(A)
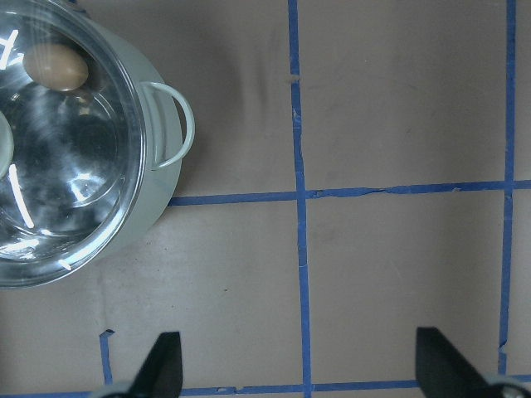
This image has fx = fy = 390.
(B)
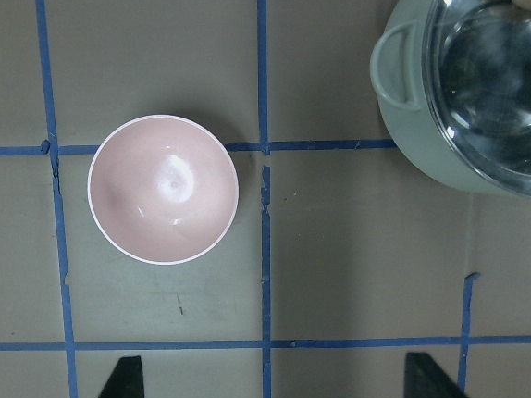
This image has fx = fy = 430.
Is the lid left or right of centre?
Right.
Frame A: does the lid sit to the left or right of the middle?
Left.
